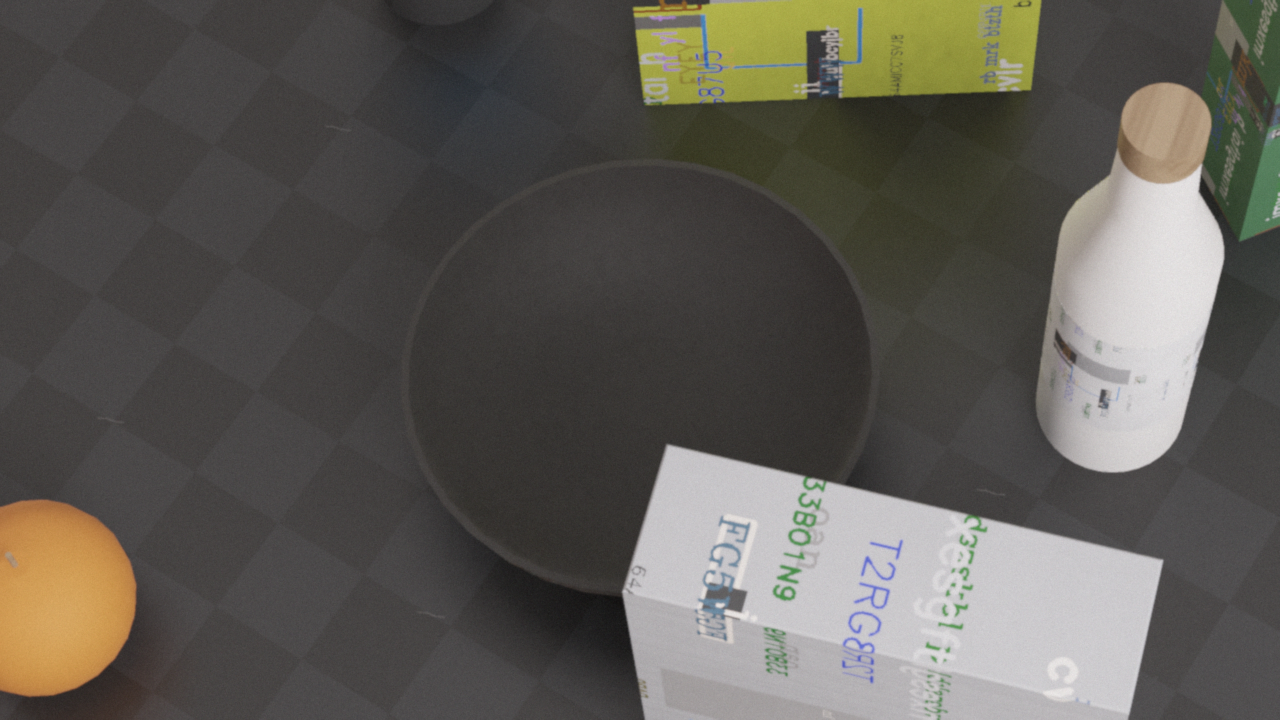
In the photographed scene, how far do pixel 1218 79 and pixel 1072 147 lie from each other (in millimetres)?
92

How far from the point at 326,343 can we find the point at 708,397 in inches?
6.42

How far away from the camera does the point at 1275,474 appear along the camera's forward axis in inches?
47.40

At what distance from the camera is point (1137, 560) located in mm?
972

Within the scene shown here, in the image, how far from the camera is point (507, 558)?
114.9 cm

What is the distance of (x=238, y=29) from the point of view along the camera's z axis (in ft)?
4.342

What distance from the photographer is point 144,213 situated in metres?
1.286

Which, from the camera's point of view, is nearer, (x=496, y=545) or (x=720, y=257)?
(x=496, y=545)

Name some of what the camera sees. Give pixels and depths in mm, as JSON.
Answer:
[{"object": "bottle", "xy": [1132, 291], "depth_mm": 1074}]

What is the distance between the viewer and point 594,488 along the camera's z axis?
1214 mm

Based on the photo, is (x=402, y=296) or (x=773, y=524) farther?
(x=402, y=296)

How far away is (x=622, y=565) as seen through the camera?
1.185 metres

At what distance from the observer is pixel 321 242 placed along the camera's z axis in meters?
1.275

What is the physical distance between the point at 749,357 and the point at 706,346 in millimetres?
19

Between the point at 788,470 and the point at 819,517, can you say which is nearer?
the point at 819,517

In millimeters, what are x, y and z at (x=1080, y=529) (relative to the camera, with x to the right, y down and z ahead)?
(176, 68, 1199)

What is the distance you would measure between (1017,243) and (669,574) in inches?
13.19

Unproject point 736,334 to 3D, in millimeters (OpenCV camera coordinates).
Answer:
(40, -11, 1238)
